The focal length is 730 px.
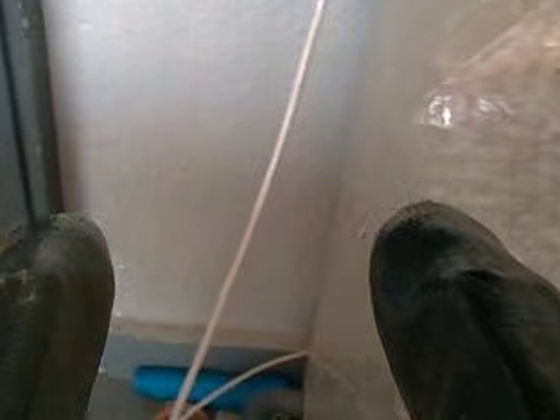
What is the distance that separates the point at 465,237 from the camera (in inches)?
3.54

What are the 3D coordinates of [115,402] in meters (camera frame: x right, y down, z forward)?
(-0.228, 0.269, 0.992)

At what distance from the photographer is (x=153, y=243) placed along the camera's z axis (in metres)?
0.932

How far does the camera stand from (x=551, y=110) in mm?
180

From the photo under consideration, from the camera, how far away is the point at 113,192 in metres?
0.888

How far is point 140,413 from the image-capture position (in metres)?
0.982

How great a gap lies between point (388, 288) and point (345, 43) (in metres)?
0.669

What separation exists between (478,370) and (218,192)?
31.83 inches

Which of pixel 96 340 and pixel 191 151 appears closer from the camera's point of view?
pixel 96 340

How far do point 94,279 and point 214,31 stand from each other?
688mm

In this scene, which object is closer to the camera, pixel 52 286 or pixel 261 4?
pixel 52 286

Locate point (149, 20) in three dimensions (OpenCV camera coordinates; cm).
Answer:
(-13.5, -19.7, 74.5)

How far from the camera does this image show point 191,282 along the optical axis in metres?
0.963

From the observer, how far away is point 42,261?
7.7 centimetres

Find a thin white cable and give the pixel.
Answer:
[311, 49]

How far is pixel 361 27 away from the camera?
73.0 cm

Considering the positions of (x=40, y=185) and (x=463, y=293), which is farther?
(x=40, y=185)
